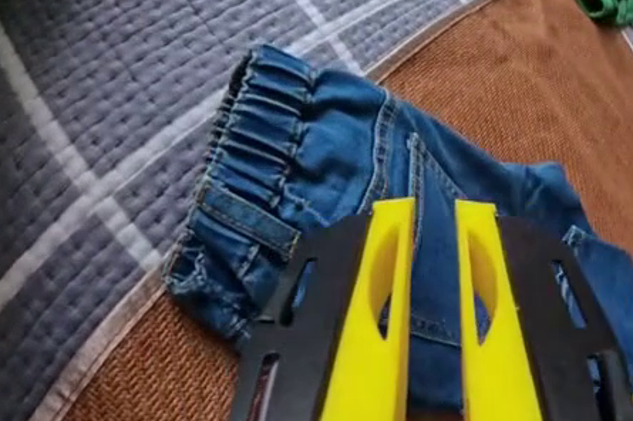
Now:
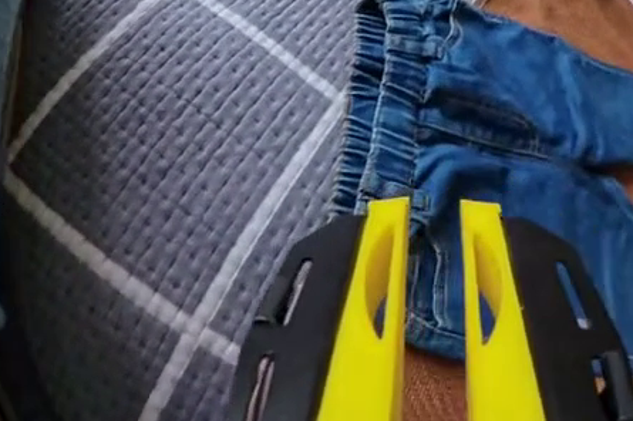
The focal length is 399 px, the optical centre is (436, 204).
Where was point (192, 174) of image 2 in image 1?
[154, 45]
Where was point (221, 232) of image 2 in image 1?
[161, 107]
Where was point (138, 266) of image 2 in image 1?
[65, 112]
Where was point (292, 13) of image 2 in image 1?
out of view
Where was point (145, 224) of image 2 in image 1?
[89, 75]
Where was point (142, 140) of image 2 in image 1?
[118, 2]
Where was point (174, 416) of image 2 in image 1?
[41, 285]
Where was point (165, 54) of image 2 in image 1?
out of view
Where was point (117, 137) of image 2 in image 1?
out of view
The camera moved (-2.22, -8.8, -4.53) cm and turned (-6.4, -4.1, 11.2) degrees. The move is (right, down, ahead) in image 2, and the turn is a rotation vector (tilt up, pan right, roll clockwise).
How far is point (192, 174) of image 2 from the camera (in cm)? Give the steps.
Match in image 1: (154, 45)
Lens distortion: too large to triangulate
Depth by eye ≈ 31.4 cm
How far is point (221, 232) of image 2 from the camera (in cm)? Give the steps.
Match in image 1: (161, 107)
Lens distortion: too large to triangulate
Depth by eye ≈ 31.3 cm
